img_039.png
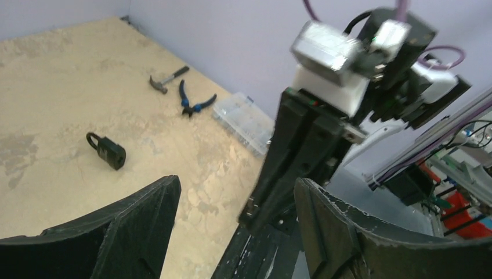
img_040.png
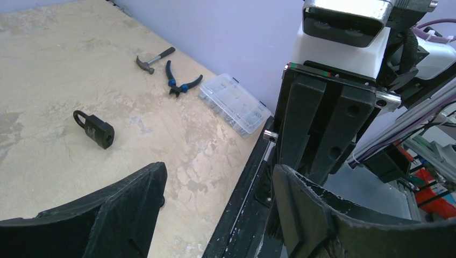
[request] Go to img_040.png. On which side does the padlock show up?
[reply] left
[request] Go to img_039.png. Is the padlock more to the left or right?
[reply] left
